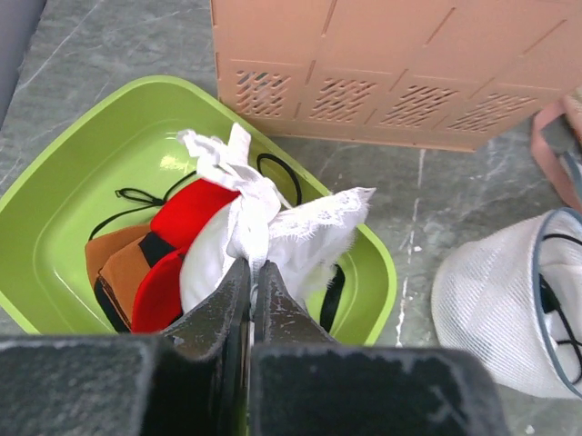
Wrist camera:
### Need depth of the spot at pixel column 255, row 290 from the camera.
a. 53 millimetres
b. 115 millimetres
b

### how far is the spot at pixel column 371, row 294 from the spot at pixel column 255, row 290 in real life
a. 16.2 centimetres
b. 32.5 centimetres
b

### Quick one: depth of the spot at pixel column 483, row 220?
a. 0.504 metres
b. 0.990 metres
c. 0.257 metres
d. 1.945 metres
a

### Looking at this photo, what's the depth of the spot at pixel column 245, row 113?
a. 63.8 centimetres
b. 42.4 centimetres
b

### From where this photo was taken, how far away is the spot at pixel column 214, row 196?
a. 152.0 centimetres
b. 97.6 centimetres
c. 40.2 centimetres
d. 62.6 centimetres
c

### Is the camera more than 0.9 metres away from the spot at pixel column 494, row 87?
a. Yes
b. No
b

